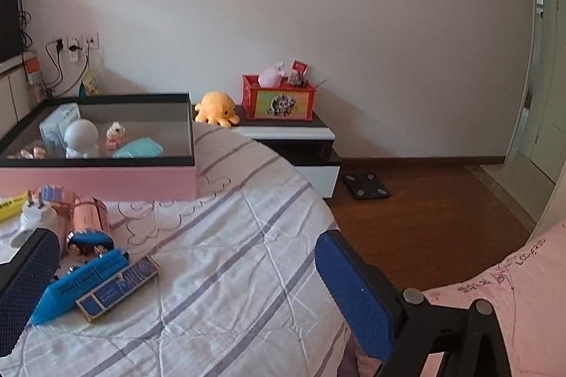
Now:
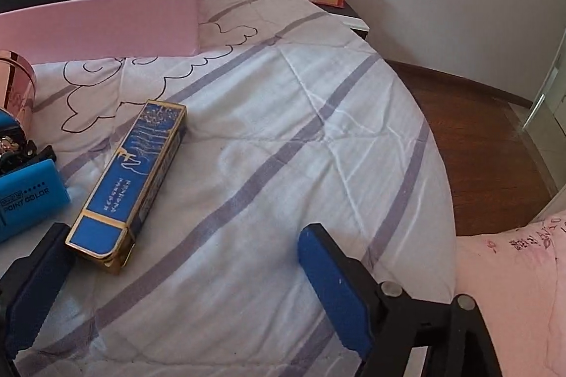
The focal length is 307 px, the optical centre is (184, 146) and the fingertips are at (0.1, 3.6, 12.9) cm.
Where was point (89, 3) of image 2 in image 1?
[132, 170]
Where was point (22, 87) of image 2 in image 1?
[105, 219]
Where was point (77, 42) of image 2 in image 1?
[124, 191]
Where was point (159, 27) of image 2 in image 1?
[174, 186]
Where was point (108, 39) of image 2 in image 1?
[143, 191]
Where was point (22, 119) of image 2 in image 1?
[112, 238]
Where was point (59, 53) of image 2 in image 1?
[113, 196]
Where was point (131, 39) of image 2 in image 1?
[157, 191]
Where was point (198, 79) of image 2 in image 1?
[197, 215]
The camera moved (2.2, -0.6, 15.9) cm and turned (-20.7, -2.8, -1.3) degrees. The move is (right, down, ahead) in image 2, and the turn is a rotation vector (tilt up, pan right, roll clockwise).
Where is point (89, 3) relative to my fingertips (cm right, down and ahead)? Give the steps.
Match in image 1: (132, 170)
Lens distortion: too large to triangulate
Depth: about 17.3 cm
Right of the camera: about -6.0 cm
Down from the camera: about -9.1 cm
Offset = (right, down, depth) - fingertips = (-6.0, -9.1, 17.3) - (0.1, 3.6, 12.9) = (-6.1, -12.7, 4.4) cm
If I closed now, would that point be between the fingertips? no
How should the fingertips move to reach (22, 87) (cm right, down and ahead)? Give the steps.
Match in image 1: (105, 219)
Lens distortion: too large to triangulate
Depth: about 14.4 cm
Right of the camera: about -8.6 cm
Down from the camera: about -3.1 cm
Offset = (right, down, depth) - fingertips = (-8.6, -3.1, 14.4) - (0.1, 3.6, 12.9) = (-8.7, -6.7, 1.5) cm
If I closed now, would that point be between the fingertips? no
